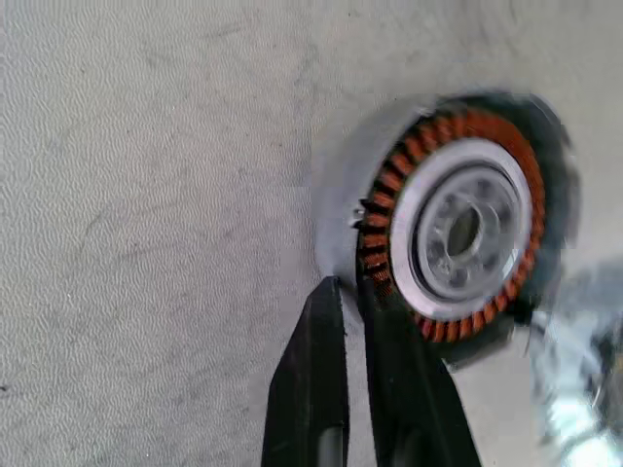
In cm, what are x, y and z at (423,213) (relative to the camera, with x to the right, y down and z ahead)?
(3.1, -0.5, 10.0)

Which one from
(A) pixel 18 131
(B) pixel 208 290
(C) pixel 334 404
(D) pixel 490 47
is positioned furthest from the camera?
(D) pixel 490 47

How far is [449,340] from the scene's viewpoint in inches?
4.39

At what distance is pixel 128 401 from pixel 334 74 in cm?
11.4

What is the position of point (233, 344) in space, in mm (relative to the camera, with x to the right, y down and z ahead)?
(-22, 33, 113)

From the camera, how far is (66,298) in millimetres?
92

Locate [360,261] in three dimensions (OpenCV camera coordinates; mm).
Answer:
(13, 7, 94)

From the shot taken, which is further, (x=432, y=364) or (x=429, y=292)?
(x=429, y=292)

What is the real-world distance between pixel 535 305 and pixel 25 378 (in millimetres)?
146

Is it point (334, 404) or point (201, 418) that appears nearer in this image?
point (334, 404)

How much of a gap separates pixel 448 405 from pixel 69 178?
0.308ft

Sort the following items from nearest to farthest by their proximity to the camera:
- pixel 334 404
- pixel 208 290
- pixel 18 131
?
pixel 334 404, pixel 18 131, pixel 208 290

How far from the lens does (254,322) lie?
116 millimetres

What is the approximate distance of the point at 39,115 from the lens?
8.7 cm

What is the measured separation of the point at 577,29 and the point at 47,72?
0.219 metres

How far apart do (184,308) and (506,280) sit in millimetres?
97

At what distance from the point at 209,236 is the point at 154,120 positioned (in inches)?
1.34

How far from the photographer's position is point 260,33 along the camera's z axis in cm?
11.0

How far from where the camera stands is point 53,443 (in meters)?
0.094

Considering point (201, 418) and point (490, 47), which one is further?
point (490, 47)

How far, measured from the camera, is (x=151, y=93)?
0.098 meters

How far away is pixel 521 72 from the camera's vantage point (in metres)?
0.162

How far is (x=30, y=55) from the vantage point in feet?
0.280
